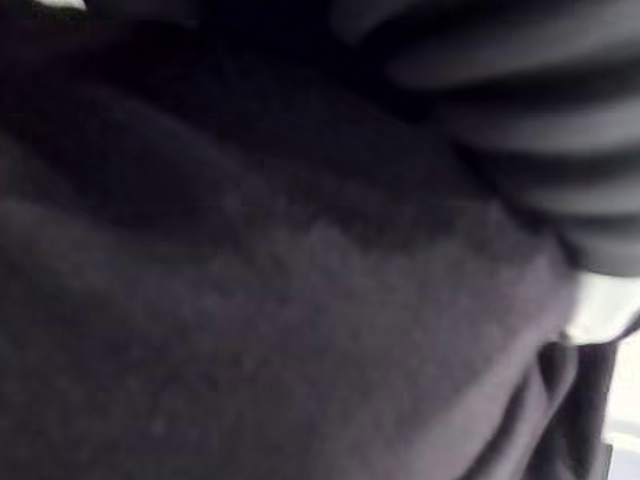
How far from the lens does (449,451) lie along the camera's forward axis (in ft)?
0.176

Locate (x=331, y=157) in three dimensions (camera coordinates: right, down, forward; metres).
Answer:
(0.002, -0.011, 0.063)

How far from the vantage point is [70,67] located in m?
0.068

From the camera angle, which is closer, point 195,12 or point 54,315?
point 54,315

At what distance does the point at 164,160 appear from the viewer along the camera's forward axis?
6.1cm

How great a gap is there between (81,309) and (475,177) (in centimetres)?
5.5

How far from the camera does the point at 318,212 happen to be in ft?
0.198

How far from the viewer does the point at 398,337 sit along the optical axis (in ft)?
0.180

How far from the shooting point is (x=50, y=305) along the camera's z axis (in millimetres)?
52

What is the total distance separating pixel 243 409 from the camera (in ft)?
0.159

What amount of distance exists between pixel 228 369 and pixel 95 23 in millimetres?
59

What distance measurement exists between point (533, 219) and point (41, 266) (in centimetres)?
6.4

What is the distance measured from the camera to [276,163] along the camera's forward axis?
0.063 metres

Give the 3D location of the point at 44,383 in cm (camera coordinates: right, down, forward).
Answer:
(-3.2, 1.7, 5.0)

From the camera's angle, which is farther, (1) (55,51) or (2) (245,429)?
(1) (55,51)

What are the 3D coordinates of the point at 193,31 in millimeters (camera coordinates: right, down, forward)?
(-20, -33, 76)

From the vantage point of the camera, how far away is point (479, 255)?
61mm

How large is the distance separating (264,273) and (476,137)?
33 millimetres

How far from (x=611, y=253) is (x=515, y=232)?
0.046ft

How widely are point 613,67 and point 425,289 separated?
0.032 m
